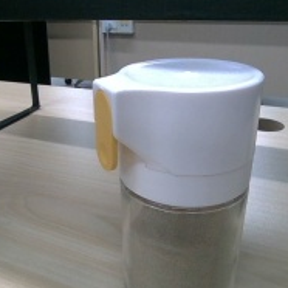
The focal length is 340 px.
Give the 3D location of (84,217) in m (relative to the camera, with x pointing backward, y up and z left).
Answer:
(-0.238, -0.052, 0.043)

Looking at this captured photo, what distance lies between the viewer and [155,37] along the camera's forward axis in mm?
1743

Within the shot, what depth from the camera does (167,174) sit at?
0.415 ft

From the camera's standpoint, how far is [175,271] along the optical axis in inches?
5.88

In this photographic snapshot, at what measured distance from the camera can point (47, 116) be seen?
42.5cm

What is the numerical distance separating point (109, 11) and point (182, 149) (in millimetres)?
115

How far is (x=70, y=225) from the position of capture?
22.9 centimetres

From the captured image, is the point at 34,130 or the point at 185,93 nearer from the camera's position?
the point at 185,93

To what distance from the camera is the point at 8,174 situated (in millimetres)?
288

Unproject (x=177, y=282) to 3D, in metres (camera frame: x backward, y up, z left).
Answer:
(-0.152, -0.061, -0.014)

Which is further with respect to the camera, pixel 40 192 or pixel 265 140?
pixel 265 140

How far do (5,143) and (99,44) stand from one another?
1478mm

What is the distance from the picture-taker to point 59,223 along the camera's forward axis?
0.230m

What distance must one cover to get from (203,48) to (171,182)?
169.5 cm

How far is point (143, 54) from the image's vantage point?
1.794 meters

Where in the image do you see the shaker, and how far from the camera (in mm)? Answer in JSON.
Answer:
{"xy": [183, 175], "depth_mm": 126}

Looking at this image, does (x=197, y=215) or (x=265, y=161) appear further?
(x=265, y=161)

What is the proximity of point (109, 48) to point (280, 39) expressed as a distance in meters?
0.842
